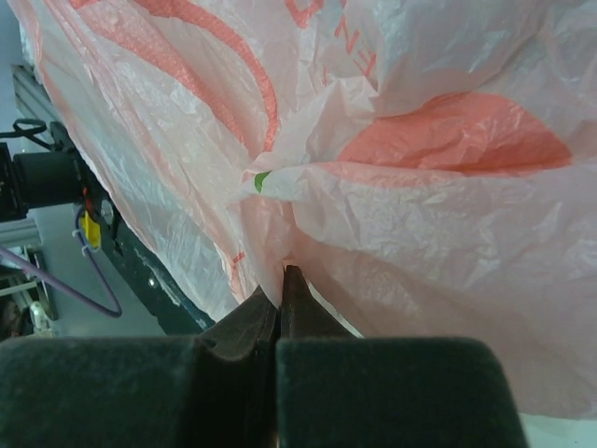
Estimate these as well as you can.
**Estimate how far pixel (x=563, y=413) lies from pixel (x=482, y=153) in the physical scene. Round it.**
10cm

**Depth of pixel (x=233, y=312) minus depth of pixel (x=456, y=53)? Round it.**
-3cm

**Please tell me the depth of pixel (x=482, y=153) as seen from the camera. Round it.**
13cm

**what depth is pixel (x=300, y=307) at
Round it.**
10cm

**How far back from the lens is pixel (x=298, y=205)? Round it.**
15cm

